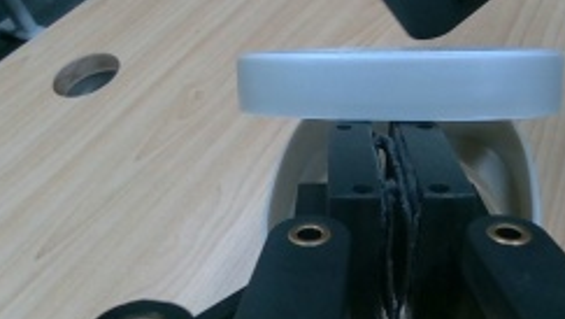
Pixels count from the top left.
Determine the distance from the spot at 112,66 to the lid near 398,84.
roughly 36.5 cm
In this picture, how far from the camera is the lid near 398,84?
roughly 6.9 cm
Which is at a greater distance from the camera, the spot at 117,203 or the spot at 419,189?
the spot at 117,203
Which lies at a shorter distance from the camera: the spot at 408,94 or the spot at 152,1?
the spot at 408,94
